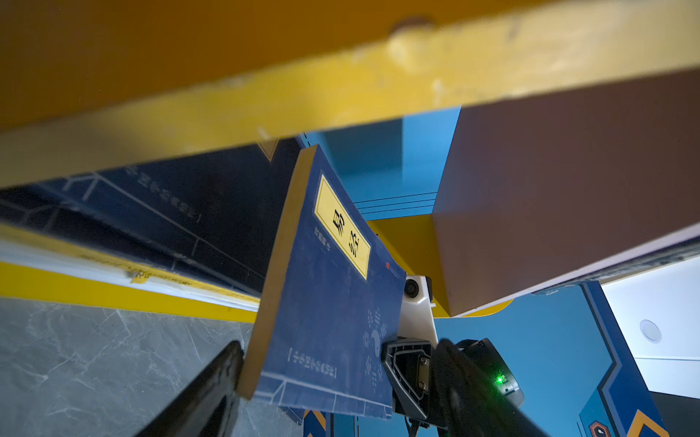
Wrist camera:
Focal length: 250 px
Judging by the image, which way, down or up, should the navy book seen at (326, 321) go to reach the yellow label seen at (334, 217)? up
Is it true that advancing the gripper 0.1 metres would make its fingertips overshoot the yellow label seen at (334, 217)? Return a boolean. true
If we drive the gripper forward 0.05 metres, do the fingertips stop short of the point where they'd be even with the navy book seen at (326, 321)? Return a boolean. false
